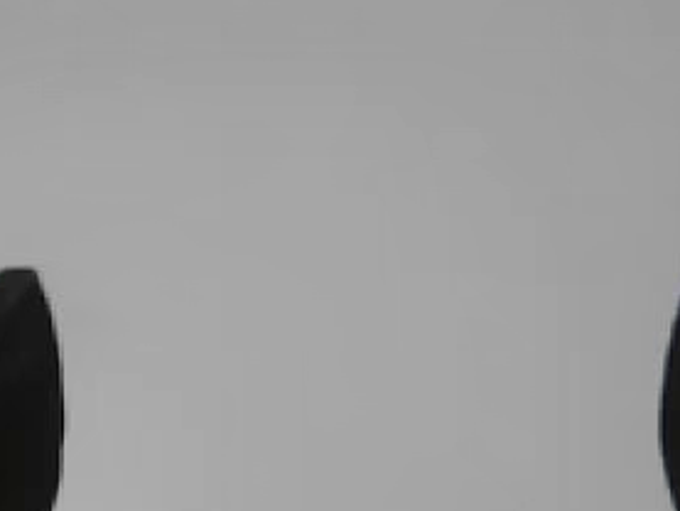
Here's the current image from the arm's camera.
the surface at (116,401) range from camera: 32.3 cm
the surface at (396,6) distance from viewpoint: 39.5 cm
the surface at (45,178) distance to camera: 36.0 cm
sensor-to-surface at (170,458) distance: 31.5 cm
